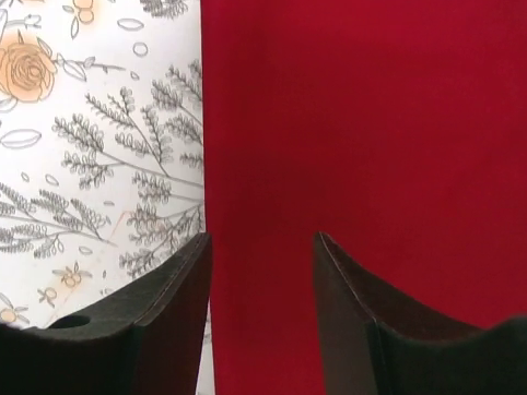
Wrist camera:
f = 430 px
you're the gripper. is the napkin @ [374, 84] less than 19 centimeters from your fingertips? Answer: yep
